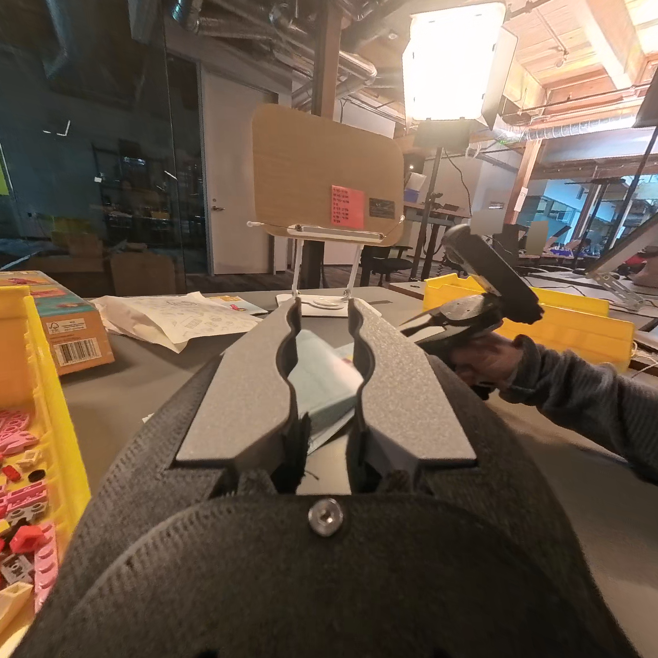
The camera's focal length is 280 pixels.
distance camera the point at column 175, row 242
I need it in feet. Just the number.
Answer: 12.7
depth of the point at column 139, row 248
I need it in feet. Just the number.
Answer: 10.5
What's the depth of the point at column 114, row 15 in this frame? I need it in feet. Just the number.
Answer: 9.8
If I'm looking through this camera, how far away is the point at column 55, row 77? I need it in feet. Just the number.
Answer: 10.2
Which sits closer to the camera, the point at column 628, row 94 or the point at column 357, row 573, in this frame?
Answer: point at column 357, row 573
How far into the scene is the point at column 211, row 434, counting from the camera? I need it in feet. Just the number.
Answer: 0.2
